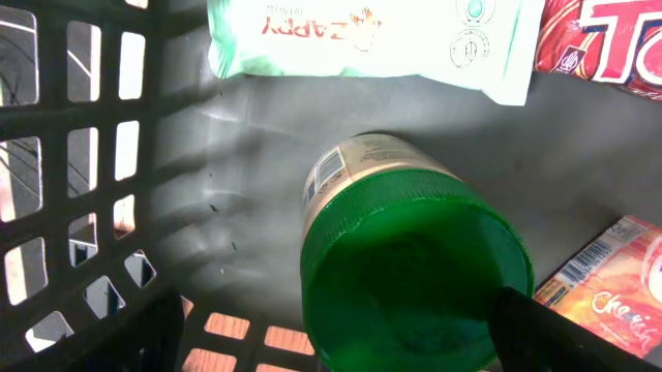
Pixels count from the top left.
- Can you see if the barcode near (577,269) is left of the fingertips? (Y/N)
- N
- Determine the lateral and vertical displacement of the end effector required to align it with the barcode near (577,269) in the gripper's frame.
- right: 0.126 m and down: 0.041 m
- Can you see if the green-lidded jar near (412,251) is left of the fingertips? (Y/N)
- N
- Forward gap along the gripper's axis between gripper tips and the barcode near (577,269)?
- 0.064 m
